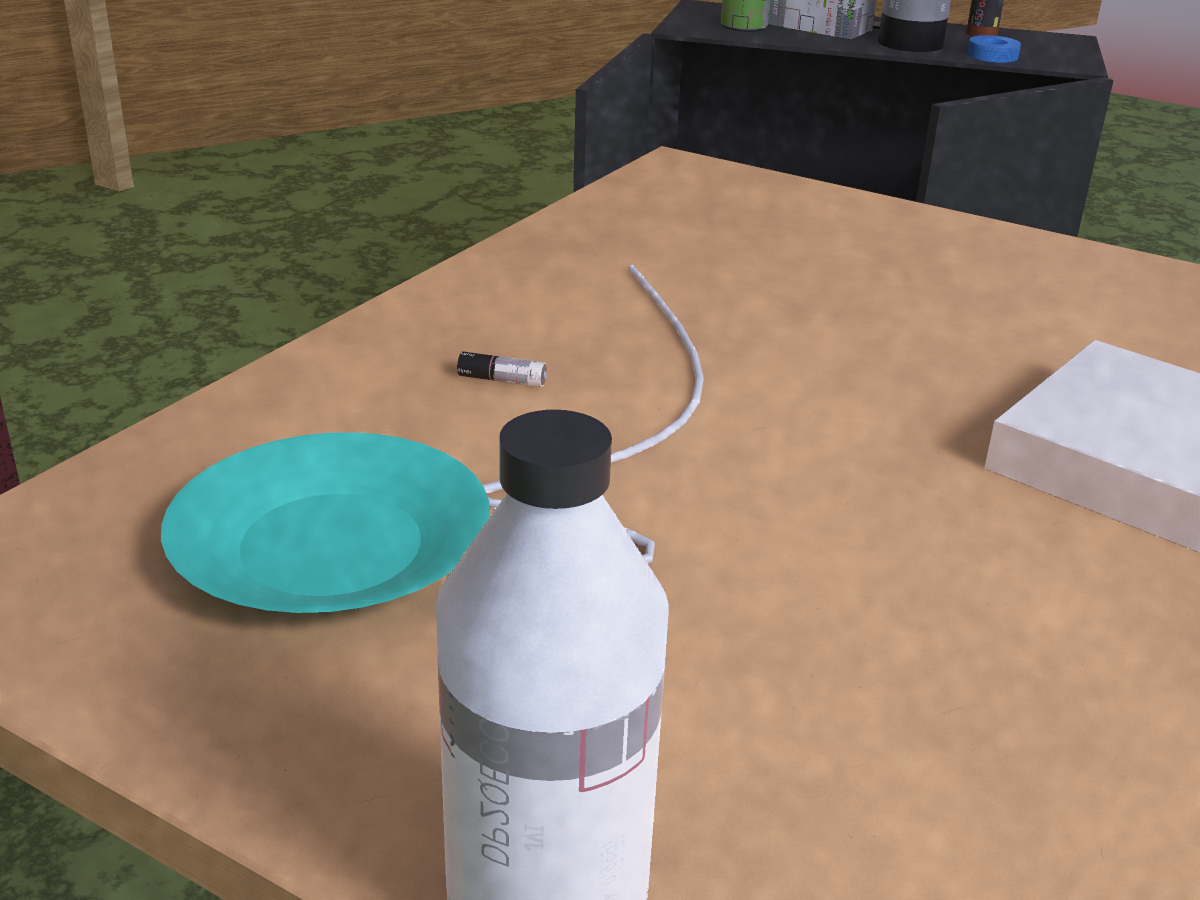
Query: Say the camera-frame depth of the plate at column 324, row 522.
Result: About 0.632 metres.
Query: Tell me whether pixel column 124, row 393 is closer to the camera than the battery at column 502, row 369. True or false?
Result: false
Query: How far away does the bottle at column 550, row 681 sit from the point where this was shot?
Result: 0.354 metres from the camera.
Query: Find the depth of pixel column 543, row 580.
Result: I'd estimate 0.353 metres.
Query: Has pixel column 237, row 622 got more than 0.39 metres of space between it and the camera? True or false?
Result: true
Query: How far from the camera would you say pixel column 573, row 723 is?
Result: It's roughly 0.362 metres from the lens.
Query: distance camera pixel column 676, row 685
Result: Pixel column 676, row 685 sits about 0.546 metres away.
